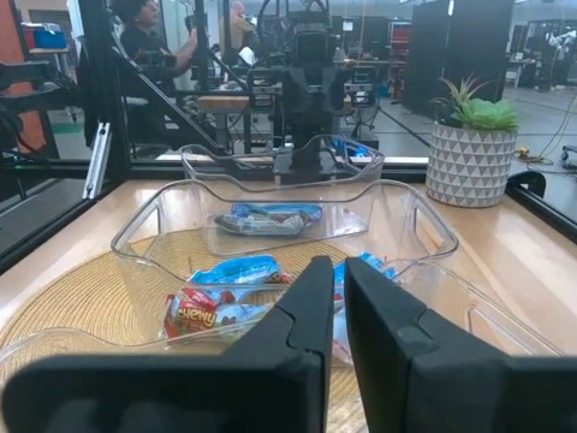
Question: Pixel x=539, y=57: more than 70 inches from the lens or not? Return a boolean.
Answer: true

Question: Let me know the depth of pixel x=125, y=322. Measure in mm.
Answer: 364 millimeters

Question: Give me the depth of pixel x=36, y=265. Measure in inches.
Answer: 18.7 inches

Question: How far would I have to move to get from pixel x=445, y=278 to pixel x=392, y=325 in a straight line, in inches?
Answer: 15.9 inches

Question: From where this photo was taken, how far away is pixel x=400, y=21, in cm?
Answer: 407.3 centimeters

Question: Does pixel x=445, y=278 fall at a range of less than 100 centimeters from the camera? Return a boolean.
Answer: true

